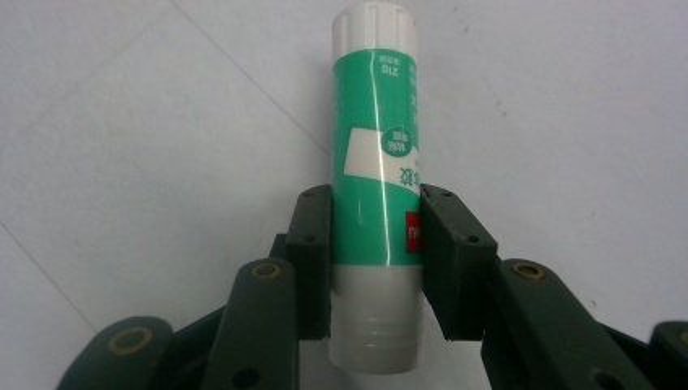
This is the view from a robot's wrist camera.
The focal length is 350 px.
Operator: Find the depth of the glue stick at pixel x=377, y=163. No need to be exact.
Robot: 8cm
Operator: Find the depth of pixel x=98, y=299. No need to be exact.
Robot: 11cm
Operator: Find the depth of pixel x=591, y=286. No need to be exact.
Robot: 12cm
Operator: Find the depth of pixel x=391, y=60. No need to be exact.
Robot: 8cm
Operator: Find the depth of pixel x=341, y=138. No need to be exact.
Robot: 8cm
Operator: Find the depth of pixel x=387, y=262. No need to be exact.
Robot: 8cm
